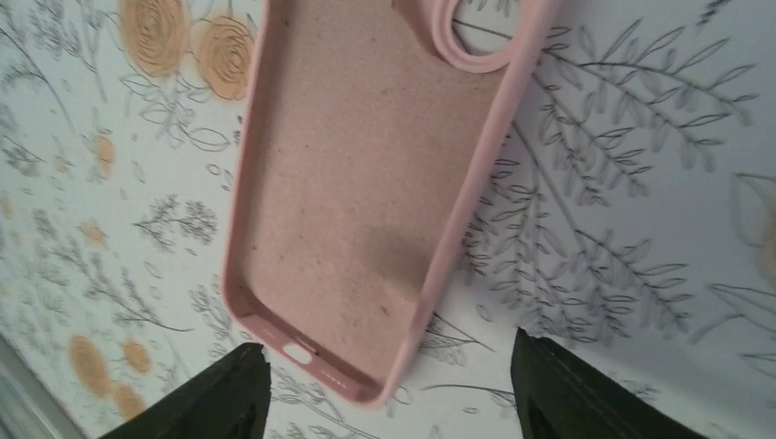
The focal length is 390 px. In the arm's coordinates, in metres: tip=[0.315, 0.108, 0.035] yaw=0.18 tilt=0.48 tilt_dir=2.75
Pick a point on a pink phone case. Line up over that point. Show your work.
Pink phone case: pixel (375, 132)
Spot straight below the gripper: (431, 321)
Gap right in the picture ≈ -0.017 m
Gap up in the picture ≈ 0.056 m
Picture right, in the arm's axes = (cos(yaw), sin(yaw)) = (cos(0.18), sin(0.18)) = (0.984, 0.179)
Picture up, in the arm's axes = (-sin(yaw), cos(yaw)) = (-0.179, 0.984)
Move = gap right × picture right + gap up × picture up = -0.017 × (0.984, 0.179) + 0.056 × (-0.179, 0.984) = (-0.027, 0.052) m
New position = tip + move = (0.315, 0.108) + (-0.027, 0.052) = (0.288, 0.160) m
Distance to move = √((-0.027)² + 0.052²) = 0.059 m
Already lined up (within 0.02 m)? 0.059 ≥ 0.02, so no
